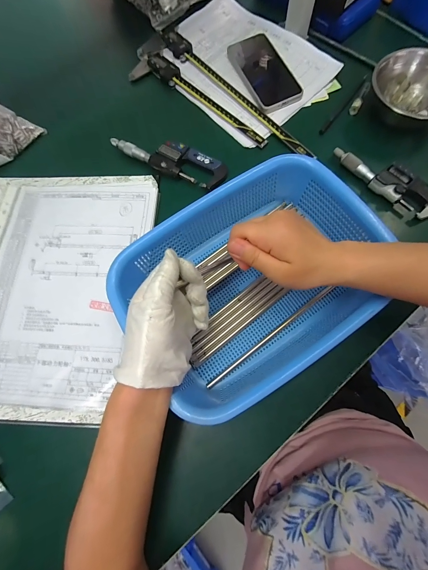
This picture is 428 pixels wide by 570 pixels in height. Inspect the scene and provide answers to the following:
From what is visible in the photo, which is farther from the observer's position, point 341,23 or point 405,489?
point 341,23

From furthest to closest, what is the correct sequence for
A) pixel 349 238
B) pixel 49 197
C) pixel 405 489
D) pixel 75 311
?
pixel 49 197, pixel 75 311, pixel 349 238, pixel 405 489

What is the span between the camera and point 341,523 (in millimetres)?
193

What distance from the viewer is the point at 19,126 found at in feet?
1.333

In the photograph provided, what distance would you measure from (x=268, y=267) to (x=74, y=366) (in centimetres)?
26.3

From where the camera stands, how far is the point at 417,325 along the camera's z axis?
58.7cm

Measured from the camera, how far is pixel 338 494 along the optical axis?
21.0cm

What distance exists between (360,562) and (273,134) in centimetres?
48.4

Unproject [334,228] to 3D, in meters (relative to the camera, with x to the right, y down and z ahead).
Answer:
(0.156, -0.073, 0.317)

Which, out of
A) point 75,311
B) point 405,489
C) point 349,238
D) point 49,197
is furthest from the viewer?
point 49,197

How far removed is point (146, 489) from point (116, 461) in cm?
5.4

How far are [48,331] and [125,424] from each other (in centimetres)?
19.7

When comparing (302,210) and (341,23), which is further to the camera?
(341,23)

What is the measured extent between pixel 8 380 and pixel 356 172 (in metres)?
0.535

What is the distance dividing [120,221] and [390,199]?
0.380 m

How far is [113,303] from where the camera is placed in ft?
0.880

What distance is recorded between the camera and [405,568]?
156mm

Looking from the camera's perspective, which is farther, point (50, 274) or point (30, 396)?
point (50, 274)

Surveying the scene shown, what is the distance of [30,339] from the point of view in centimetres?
32.5

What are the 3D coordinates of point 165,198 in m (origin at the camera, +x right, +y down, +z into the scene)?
(-0.072, -0.131, 0.376)

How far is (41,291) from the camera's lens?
1.123ft

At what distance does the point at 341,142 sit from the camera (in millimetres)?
409

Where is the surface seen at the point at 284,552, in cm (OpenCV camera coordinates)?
(5.8, 21.8, 20.3)
